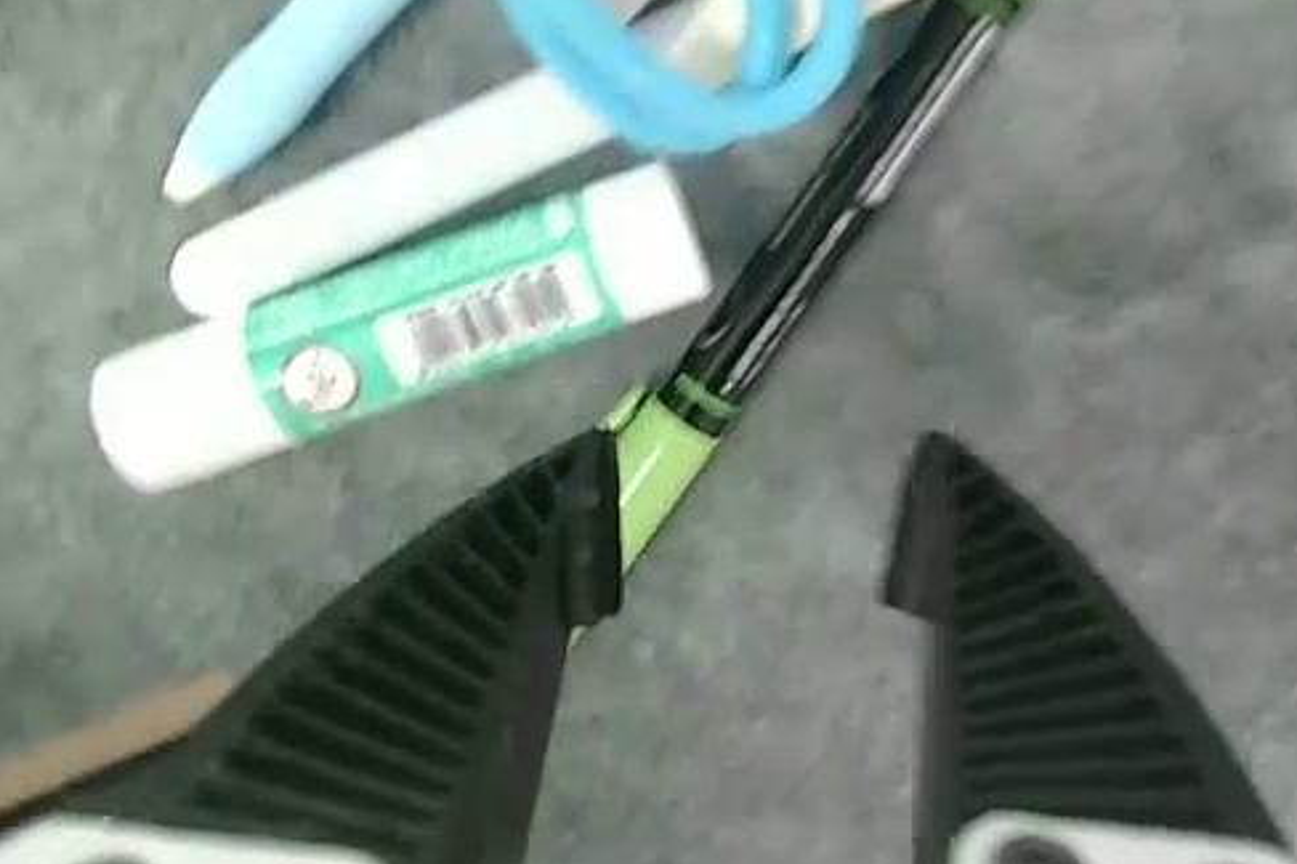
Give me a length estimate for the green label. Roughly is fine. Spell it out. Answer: five centimetres
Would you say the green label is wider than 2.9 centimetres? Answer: nope
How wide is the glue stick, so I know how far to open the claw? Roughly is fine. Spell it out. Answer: two centimetres
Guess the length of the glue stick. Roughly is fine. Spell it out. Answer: eight centimetres
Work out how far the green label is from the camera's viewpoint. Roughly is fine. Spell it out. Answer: sixteen centimetres
